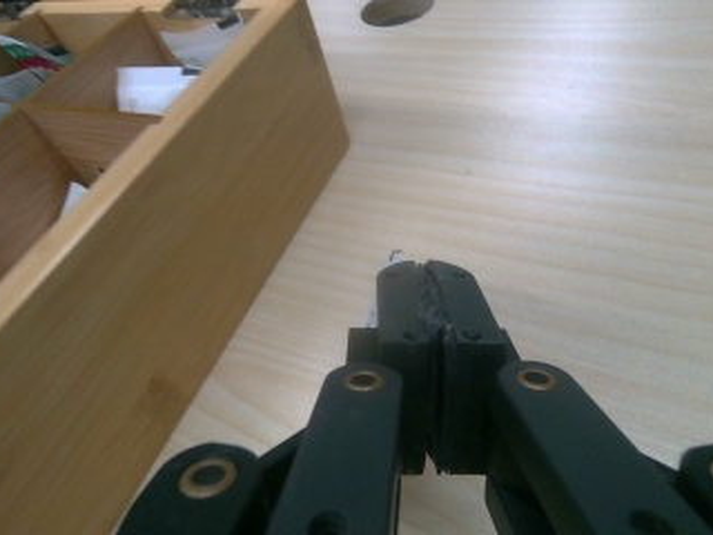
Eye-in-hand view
> Need to know the nearer one: the wooden box at (x=181, y=239) or the surface at (x=281, y=279).
the wooden box at (x=181, y=239)
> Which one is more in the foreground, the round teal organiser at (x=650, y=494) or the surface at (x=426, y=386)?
I can't tell, because I don't see any round teal organiser.
> How far off is the surface at (x=609, y=188) from the surface at (x=511, y=288)?
6.2 cm
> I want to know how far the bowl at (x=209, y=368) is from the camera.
This photo doesn't show any bowl.
